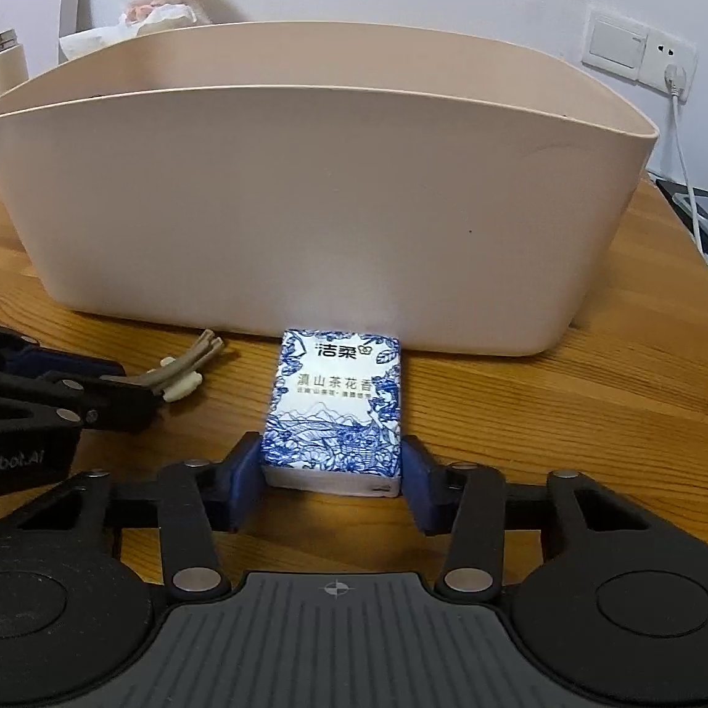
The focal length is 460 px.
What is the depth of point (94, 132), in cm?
12.8
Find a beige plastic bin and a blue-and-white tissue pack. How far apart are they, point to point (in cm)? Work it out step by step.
Beige plastic bin: at (429, 189), depth ≈ 13.5 cm
Blue-and-white tissue pack: at (333, 422), depth ≈ 14.2 cm
Difference in the image plane ≈ 7.8 cm
Depth difference = 14.2 - 13.5 = 0.7 cm
Distance = √(difference in the image plane² + depth difference²) = √(7.8² + 0.7²) = 7.8 cm
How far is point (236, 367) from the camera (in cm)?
19.9
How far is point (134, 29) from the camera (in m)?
0.437
